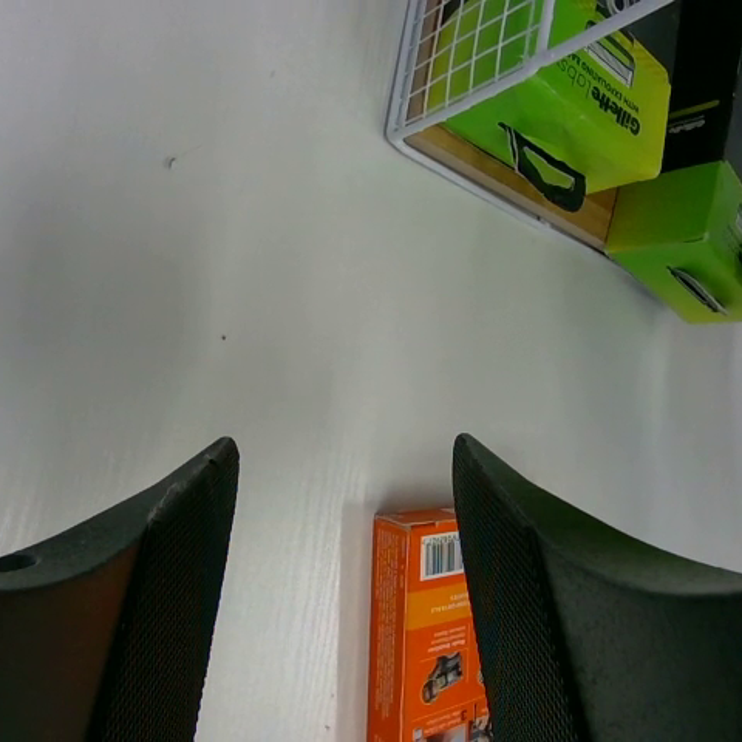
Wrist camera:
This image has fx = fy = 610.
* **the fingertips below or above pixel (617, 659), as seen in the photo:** above
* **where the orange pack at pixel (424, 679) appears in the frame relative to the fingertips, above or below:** below
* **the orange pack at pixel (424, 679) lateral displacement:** right: 3cm
